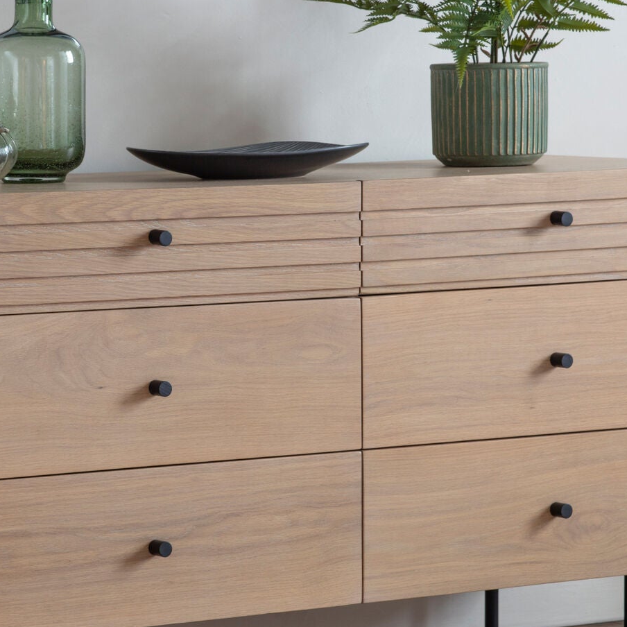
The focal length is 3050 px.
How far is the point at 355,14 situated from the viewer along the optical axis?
508 centimetres

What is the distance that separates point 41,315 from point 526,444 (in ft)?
2.93

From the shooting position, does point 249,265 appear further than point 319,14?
No

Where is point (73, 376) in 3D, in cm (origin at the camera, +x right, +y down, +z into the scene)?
(-32, 8, 404)

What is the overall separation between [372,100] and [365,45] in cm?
10

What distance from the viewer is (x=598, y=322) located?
459cm

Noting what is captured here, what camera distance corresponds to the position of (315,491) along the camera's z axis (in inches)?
171

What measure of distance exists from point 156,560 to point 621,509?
0.86 metres

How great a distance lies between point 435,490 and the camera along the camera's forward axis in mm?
4461

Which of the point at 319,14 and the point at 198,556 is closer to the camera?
the point at 198,556

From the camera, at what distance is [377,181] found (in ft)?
14.2

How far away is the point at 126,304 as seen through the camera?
161 inches

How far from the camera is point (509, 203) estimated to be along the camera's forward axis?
14.6 ft

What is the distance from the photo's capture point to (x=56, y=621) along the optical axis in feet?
13.4

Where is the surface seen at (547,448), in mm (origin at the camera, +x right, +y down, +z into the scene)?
(350, 202, 4573)

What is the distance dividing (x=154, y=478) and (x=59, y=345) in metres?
0.26

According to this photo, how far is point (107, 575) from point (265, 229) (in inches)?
20.6

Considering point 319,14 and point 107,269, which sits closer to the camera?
point 107,269

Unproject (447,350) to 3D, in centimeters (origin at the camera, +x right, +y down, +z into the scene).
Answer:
(19, 5, 443)

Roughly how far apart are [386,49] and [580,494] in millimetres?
922

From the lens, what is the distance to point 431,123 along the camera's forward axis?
16.3ft
